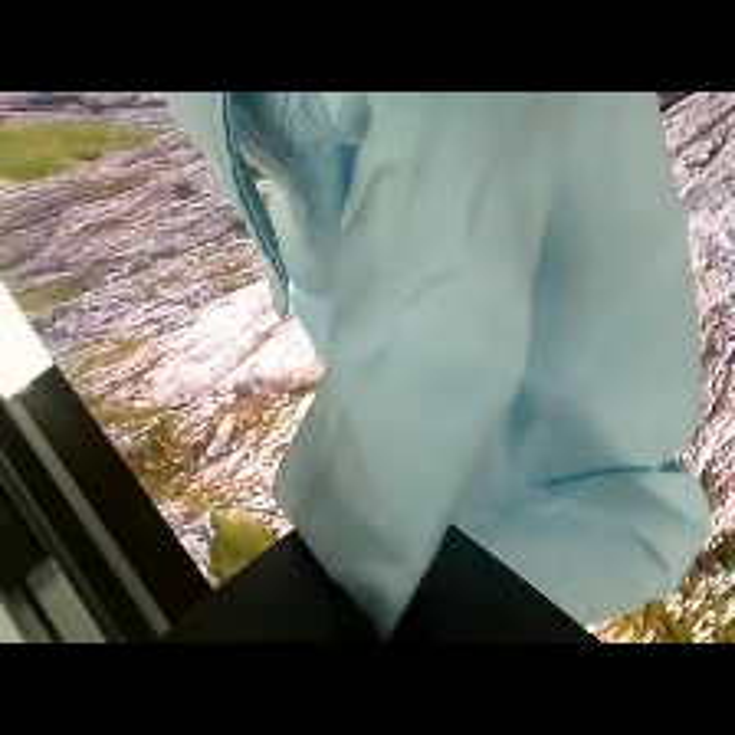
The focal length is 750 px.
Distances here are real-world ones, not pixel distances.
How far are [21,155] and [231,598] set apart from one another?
60.2cm

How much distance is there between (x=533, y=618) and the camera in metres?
0.111

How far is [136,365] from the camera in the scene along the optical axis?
1.893ft

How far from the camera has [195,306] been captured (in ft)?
1.898

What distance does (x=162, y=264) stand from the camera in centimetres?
58.8

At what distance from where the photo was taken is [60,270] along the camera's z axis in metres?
0.598

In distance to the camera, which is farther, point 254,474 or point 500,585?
point 254,474

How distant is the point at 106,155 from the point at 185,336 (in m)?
0.168

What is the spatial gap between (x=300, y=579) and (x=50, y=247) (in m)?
0.545

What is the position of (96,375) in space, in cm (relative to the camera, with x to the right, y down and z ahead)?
(-17.4, -2.5, 57.9)

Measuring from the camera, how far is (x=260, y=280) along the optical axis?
573 millimetres

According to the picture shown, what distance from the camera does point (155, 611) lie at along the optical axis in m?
0.541

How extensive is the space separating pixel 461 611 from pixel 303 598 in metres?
0.025

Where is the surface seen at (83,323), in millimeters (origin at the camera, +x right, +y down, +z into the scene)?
(-187, -67, 588)

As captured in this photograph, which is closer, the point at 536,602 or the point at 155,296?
the point at 536,602

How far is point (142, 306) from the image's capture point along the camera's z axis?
58.5cm

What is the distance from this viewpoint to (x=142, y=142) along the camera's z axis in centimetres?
60.6

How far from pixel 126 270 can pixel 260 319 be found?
0.385 ft

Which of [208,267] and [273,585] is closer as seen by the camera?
[273,585]

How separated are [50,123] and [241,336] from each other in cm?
24.9

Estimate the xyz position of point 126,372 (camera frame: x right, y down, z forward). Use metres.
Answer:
(-0.151, -0.028, 0.577)
